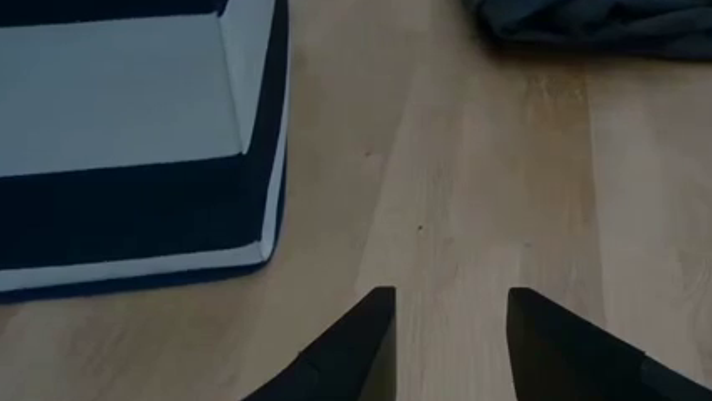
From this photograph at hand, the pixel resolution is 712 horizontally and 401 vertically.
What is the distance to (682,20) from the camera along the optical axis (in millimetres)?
399

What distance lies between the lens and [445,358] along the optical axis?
0.257 meters

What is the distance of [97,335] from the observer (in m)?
0.288

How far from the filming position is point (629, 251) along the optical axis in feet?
0.950

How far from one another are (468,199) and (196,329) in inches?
6.74

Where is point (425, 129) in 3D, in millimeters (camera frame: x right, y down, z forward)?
(49, -49, 378)

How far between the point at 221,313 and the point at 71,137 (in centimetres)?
11.7

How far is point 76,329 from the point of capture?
0.291 metres

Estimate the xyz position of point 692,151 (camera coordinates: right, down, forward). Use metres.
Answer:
(0.223, -0.033, 0.340)

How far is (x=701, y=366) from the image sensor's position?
0.785 ft

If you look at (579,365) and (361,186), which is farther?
(361,186)

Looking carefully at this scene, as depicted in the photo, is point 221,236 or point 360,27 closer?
point 221,236

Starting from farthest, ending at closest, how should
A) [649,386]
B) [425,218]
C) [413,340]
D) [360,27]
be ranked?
[360,27] → [425,218] → [413,340] → [649,386]

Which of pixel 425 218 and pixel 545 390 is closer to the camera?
pixel 545 390

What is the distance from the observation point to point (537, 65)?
421 mm

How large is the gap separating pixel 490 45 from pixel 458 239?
21.0 cm

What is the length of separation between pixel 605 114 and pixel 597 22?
0.080 meters

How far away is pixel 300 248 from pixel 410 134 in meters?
0.117

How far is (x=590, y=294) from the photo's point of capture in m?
0.273

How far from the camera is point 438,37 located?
45.9cm

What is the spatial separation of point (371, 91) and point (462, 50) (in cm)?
9.0

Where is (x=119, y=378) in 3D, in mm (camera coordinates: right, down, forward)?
(-114, 86, 268)

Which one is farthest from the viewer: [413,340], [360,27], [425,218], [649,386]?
[360,27]
